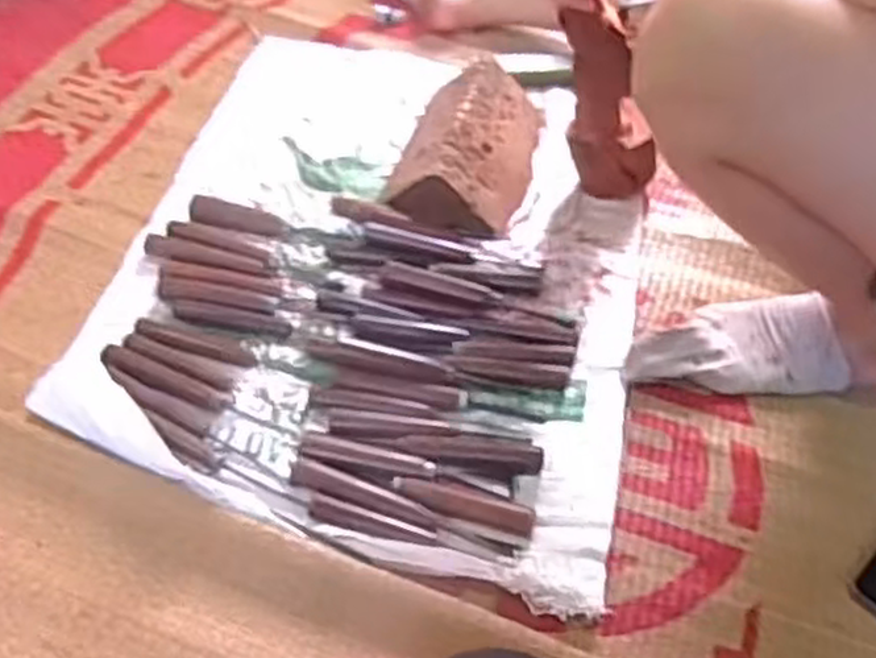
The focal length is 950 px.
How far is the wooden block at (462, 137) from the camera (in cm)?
98.6
